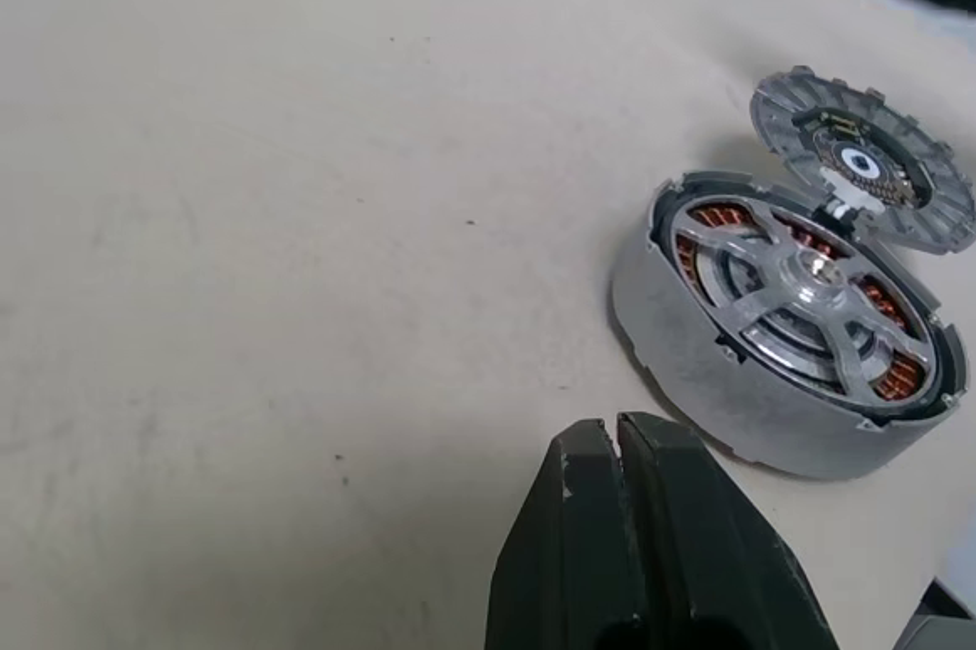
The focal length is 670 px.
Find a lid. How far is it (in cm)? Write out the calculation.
Position in the image: (894, 182)
Edges: (760, 82), (973, 241)
Size in pixels = sqrt((973 - 760)^2 + (241 - 82)^2) = 266 px
Real size: about 8.2 cm
Depth = focal length * real size / size in pixels = 670 * 8.2 / 266 = 20.7 cm
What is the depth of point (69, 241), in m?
0.123
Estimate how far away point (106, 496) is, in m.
0.103
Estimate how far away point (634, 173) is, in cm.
21.1
